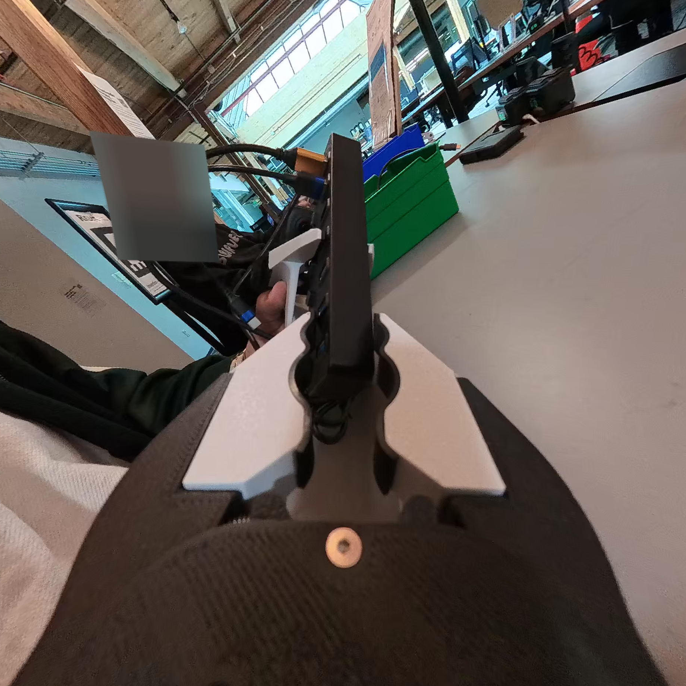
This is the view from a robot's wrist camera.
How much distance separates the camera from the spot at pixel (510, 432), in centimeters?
~7.5 cm
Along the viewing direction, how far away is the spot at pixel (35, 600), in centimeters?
~19.1 cm
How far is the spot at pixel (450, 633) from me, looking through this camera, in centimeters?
~4.1 cm
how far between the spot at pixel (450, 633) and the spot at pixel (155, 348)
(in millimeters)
~4605 mm
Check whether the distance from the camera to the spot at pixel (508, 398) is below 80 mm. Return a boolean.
false
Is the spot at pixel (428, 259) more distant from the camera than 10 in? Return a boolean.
true
